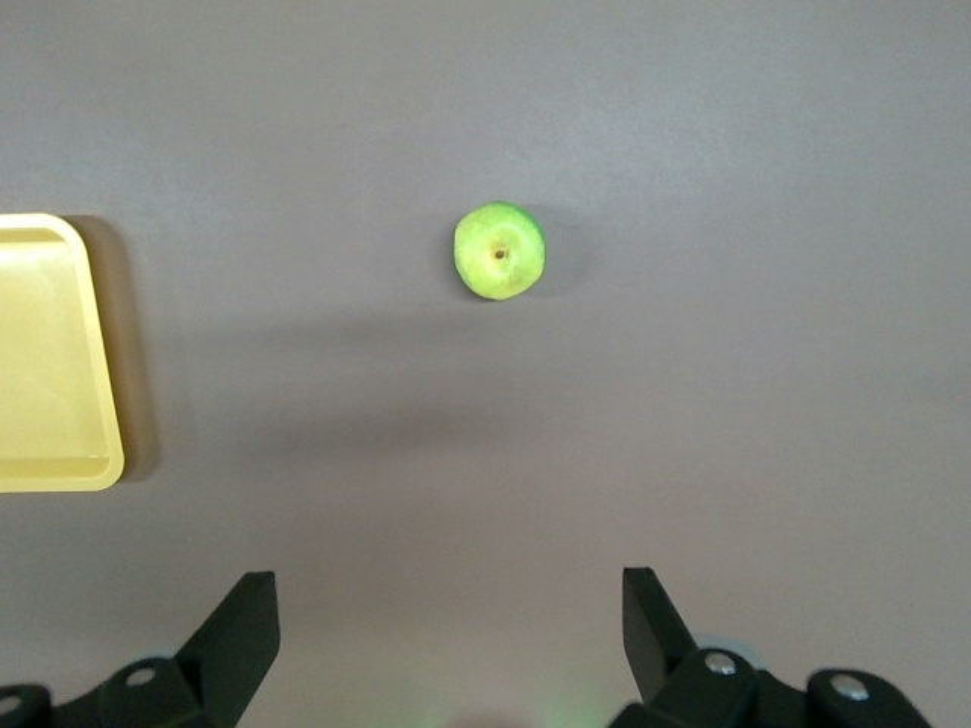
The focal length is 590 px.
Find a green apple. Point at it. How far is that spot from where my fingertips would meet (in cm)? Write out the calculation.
Where the fingertips would meet: at (450, 580), depth: about 16.4 cm
Green apple: at (501, 249), depth: about 46.3 cm
Forward = object depth - fingertip depth = 46.3 - 16.4 = 29.9 cm
Right of the fingertips: about 2.1 cm
Down from the fingertips: about -15.2 cm
Total distance = sqrt(forward^2 + right^2 + down^2) = sqrt(29.9^2 + 2.1^2 + (-15.2)^2) = 33.6 cm
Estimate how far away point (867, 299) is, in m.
0.519
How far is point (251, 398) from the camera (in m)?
0.570
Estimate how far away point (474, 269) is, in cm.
46.5
